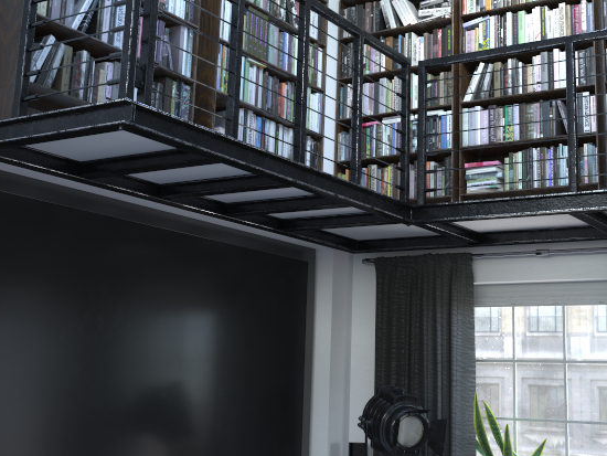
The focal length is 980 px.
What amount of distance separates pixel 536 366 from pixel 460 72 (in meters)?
1.85

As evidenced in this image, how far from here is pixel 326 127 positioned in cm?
641

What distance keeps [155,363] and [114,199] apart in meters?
0.88

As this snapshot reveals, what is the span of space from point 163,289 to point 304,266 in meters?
1.34

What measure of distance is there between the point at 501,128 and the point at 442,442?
1.88m

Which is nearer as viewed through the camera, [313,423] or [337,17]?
[337,17]

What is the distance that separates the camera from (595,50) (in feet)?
18.2

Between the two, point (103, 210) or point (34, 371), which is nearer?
point (34, 371)

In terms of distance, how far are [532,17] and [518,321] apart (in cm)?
186

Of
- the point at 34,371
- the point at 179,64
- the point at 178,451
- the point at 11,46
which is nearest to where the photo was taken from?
the point at 11,46

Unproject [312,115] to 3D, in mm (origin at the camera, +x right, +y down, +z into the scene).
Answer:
(56, -668, 5766)

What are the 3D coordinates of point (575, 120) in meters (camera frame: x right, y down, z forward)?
(1.38, -0.54, 4.89)

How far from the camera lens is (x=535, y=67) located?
578cm

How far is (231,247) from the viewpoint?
5679 millimetres

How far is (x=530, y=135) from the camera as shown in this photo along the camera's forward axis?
5730mm

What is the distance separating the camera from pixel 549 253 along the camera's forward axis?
575 cm

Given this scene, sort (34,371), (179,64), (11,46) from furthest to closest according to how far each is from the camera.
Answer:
(179,64) > (34,371) > (11,46)

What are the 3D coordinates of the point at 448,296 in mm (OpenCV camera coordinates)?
(894, 419, 6037)

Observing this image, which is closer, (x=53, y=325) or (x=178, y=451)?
(x=53, y=325)

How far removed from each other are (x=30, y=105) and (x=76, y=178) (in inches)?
15.5

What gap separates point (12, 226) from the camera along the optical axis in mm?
4380

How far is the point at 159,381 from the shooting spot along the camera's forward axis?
512 centimetres

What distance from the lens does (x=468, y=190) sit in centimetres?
588
